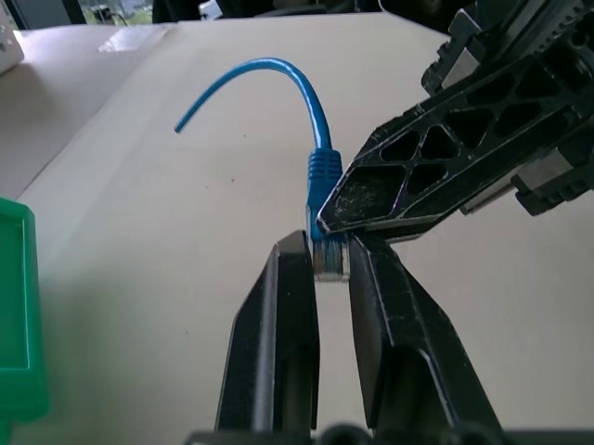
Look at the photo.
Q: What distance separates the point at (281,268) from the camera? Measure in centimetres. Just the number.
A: 7.6
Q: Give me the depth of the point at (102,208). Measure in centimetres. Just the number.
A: 23.4
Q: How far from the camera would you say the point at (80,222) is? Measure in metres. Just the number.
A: 0.225
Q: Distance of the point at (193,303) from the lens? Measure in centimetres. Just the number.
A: 17.6
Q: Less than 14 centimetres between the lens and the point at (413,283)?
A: yes
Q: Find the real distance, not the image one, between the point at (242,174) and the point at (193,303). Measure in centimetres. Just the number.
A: 10.2
